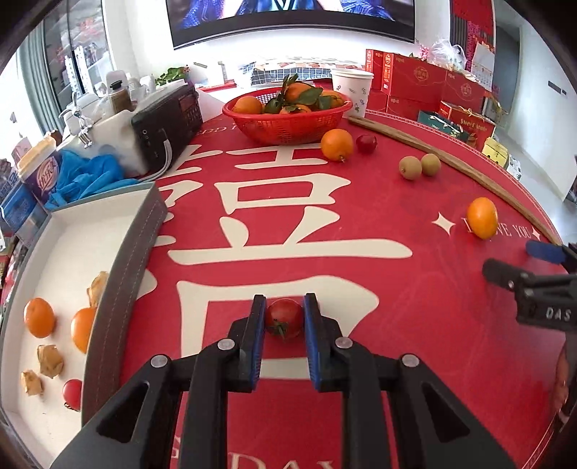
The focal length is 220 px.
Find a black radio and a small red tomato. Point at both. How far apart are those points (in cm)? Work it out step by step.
Black radio: pixel (170, 123), depth ~ 22.4 cm
Small red tomato: pixel (284, 319), depth ~ 10.4 cm
Gap in the image plane ~ 24.2 cm
Depth gap = 22.4 - 10.4 = 12.0 cm
Straight-line distance = sqrt(gap in the image plane**2 + depth gap**2) = sqrt(24.2**2 + 12.0**2) = 27.0 cm
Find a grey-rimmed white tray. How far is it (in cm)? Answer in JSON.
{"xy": [119, 267], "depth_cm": 11.9}
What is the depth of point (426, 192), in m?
0.188
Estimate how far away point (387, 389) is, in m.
0.063
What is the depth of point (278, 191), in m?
0.197
